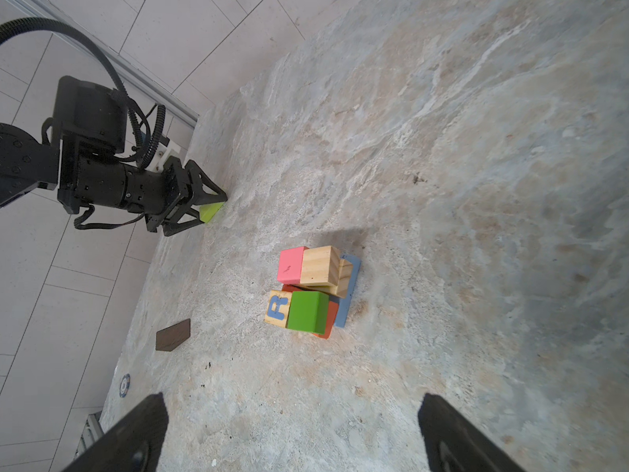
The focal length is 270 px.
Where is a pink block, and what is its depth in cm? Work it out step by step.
Pixel: (292, 265)
Edges: (286, 283), (295, 248)
Size in pixels = √((295 - 286)² + (283 - 248)²) = 36 px
True size ≈ 3.2 cm
Depth = focal length · true size / size in pixels = 270 · 3.2 / 36 = 24.0 cm
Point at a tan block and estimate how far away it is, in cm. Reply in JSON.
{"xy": [321, 265], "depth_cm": 22.2}
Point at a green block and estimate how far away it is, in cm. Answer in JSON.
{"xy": [307, 311], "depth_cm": 21.7}
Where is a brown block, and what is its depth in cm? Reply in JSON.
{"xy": [172, 334], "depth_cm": 44.1}
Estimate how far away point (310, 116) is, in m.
0.369
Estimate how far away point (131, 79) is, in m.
0.645
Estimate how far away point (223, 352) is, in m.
0.351
